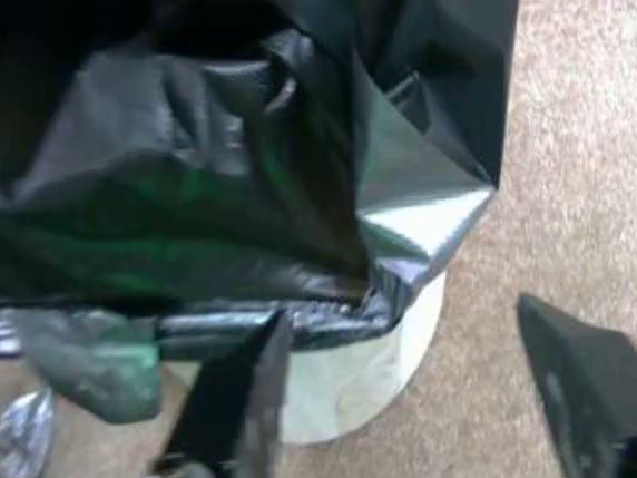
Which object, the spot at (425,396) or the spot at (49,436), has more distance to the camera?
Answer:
spot at (49,436)
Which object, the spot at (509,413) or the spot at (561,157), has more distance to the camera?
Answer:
spot at (561,157)
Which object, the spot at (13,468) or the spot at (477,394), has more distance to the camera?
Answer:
spot at (13,468)
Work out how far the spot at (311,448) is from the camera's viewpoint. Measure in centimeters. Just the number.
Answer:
39.8
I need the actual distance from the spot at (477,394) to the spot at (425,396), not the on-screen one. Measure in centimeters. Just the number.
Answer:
3.8
